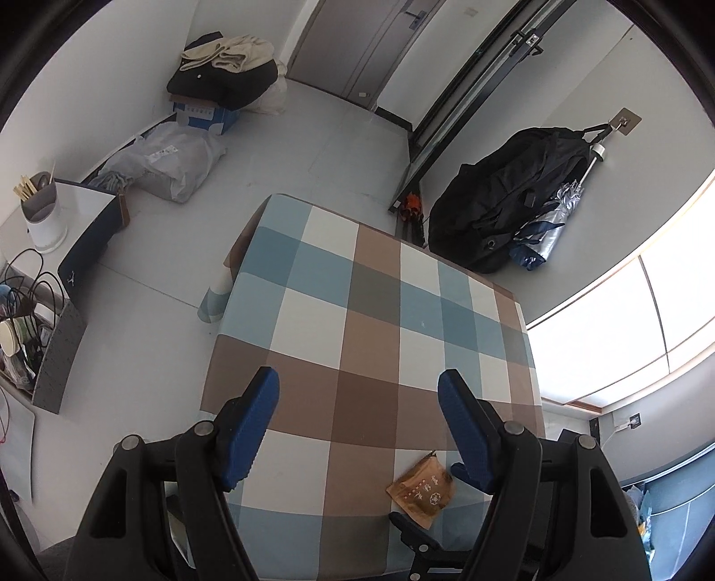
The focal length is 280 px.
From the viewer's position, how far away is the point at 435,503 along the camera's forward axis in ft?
0.664

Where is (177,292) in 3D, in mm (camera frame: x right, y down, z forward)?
(-458, -31, 597)

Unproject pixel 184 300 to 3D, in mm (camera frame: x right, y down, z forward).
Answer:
(-435, -11, 598)

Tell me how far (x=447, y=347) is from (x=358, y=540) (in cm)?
22.9

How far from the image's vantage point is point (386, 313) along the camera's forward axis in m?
0.292

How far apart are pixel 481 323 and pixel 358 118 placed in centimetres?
197.7

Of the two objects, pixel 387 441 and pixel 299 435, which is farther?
pixel 387 441

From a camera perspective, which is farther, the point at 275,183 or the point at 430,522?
the point at 275,183

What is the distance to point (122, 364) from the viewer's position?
17.75 inches

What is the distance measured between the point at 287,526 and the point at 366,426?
0.360ft

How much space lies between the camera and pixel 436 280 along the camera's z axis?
0.358 meters

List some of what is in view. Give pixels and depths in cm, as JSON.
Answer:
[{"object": "bag", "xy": [501, 197], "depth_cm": 47.1}]

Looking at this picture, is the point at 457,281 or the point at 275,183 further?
the point at 275,183

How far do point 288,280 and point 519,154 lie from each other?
0.538m

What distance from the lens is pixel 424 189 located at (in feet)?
3.974

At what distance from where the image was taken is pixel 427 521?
0.625 ft

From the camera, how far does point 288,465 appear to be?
0.176m

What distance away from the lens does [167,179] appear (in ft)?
2.035
